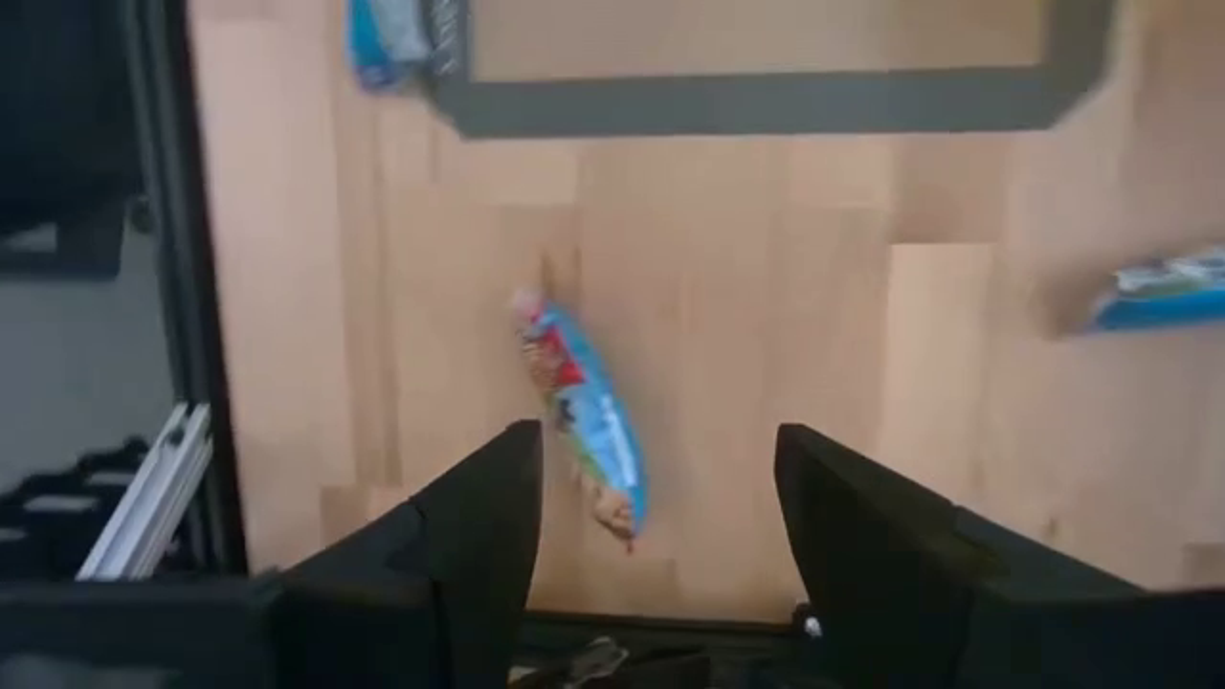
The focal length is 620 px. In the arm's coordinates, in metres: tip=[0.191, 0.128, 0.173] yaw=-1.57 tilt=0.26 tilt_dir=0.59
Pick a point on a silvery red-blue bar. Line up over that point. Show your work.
Silvery red-blue bar: pixel (582, 416)
Spot straight below the gripper: (693, 318)
Gap right in the image ≈ -0.054 m
Gap up in the image ≈ -0.048 m
Image right, in the arm's axes = (cos(yaw), sin(yaw)) = (cos(-1.57), sin(-1.57)) = (0.001, -1.000)
Image up, in the arm's axes = (-sin(yaw), cos(yaw)) = (1.000, 0.001)
Move = gap right · image right + gap up · image up = -0.054 · (0.001, -1.000) + (-0.048) · (1.000, 0.001) = (-0.048, 0.054) m
New position = tip + move = (0.191, 0.128) + (-0.048, 0.054) = (0.143, 0.182) m
Length of the move = √((-0.048)² + 0.054²) = 0.072 m
Lined up already (within 0.02 m)? 0.072 ≥ 0.02, so no
